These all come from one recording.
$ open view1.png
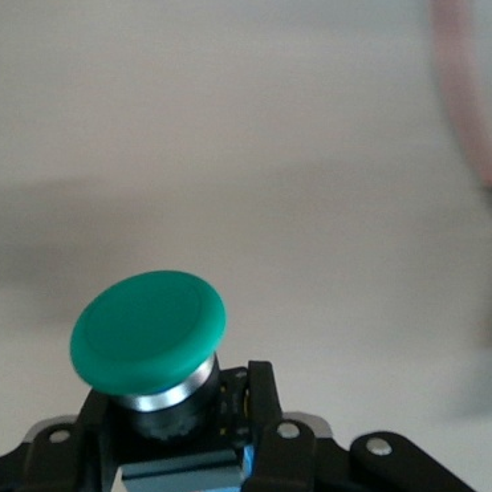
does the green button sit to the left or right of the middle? left
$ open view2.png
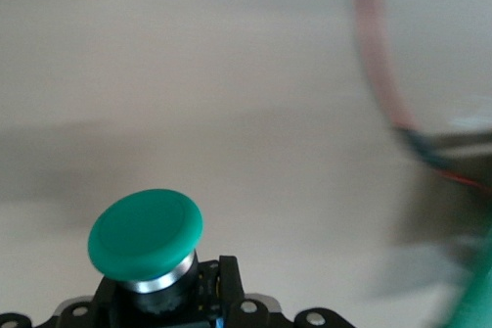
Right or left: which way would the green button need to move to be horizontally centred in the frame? right
